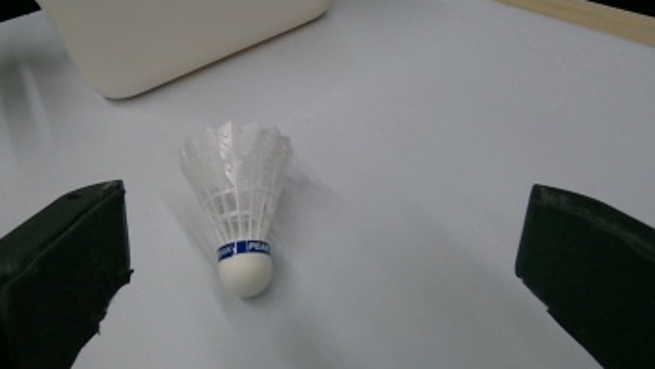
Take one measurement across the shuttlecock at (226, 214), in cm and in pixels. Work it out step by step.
True span ~ 7.1 cm
Endpoints: (218, 269), (239, 127)
Span in the image = sqrt((239 - 218)**2 + (269 - 127)**2) = 144 px
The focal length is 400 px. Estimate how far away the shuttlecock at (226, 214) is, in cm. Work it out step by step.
Distance from the camera = focal length * true span / span in the image = 400 * 7.1 / 144 = 19.7 cm
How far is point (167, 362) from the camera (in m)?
0.18
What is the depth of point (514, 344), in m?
0.17
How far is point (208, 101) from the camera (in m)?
0.32
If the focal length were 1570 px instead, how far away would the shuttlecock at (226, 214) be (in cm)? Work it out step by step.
Distance from the camera = focal length * true span / span in the image = 1570 * 7.1 / 144 = 77.4 cm
